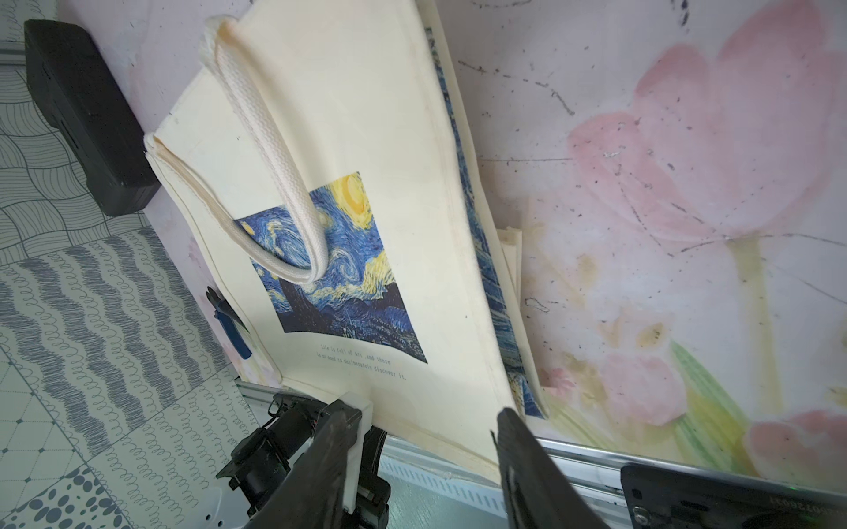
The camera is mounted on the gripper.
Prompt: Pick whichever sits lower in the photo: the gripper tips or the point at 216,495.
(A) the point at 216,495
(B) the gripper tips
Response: (A)

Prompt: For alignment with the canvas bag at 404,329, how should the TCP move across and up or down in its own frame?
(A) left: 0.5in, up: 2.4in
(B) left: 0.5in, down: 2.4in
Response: (B)

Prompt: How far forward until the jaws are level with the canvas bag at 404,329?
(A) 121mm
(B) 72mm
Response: (A)

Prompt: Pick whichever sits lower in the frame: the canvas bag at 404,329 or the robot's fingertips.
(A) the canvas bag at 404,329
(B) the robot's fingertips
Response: (B)

